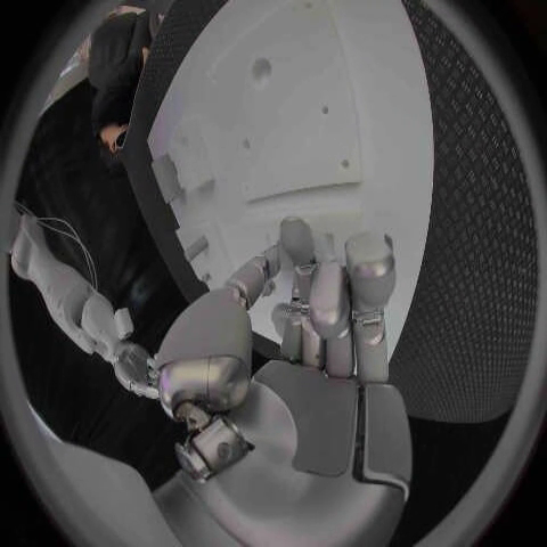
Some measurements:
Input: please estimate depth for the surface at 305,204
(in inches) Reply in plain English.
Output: Its depth is about 4.9 inches.
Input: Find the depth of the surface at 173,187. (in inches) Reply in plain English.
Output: About 7.3 inches from the camera.
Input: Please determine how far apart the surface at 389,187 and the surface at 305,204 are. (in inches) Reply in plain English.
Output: Straight line: 2.6 inches.
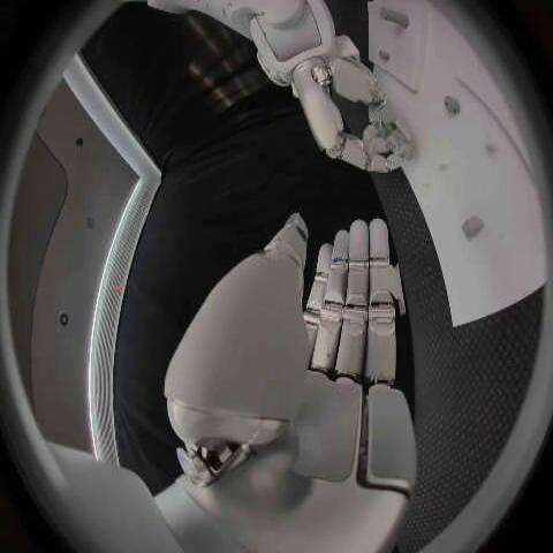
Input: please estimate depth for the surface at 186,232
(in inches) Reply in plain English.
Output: Its depth is about 40.5 inches.
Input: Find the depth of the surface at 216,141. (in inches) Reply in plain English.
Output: About 49.2 inches from the camera.
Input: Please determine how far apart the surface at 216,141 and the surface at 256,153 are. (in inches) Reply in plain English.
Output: Straight line: 23.7 inches.
